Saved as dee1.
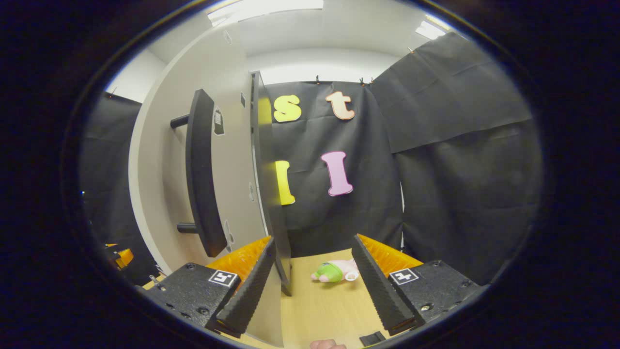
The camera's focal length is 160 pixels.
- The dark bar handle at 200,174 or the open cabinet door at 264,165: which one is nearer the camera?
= dark bar handle
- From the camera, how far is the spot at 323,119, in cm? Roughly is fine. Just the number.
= 102
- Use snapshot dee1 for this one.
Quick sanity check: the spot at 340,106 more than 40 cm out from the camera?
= Yes.
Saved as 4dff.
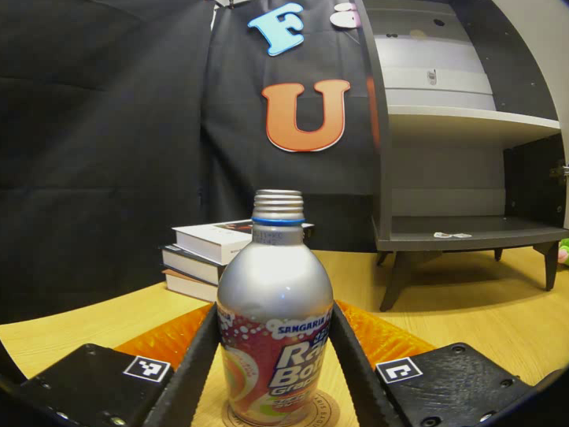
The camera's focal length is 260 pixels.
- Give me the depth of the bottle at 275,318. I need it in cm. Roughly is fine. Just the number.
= 10
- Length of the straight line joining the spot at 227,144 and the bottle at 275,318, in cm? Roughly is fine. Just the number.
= 82
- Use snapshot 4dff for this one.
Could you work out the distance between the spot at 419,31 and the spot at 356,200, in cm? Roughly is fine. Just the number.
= 62
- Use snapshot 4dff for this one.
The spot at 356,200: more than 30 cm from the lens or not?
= Yes.
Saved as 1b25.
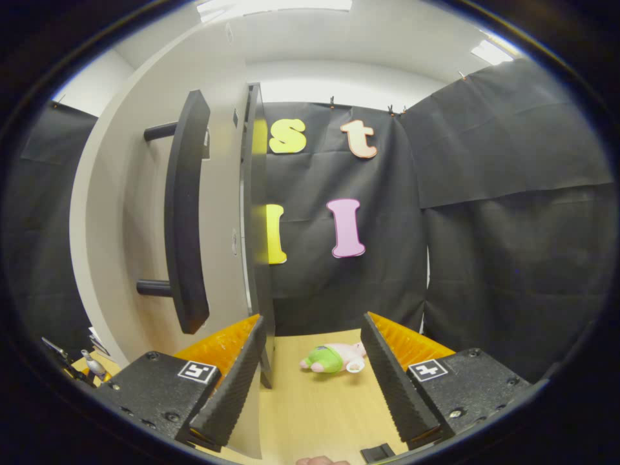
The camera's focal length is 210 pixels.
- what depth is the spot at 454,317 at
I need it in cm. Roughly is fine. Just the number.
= 75
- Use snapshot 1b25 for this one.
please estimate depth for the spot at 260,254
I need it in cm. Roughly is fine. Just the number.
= 52
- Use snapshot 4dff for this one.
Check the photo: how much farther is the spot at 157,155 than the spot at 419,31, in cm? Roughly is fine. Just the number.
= 27
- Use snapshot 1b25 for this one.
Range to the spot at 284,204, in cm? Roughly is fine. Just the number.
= 97
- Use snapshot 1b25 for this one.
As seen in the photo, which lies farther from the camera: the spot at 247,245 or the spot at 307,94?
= spot at 307,94
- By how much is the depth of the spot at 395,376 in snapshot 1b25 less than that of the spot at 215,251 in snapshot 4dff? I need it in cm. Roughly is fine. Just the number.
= 30
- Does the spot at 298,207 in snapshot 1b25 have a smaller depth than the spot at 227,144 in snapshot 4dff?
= No.
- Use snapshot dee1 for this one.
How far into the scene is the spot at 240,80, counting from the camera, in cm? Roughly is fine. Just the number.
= 30
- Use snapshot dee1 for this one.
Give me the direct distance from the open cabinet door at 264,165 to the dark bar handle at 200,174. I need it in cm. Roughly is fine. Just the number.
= 37
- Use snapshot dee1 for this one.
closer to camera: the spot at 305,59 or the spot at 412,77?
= spot at 412,77
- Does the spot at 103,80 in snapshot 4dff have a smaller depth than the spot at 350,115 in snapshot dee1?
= Yes.
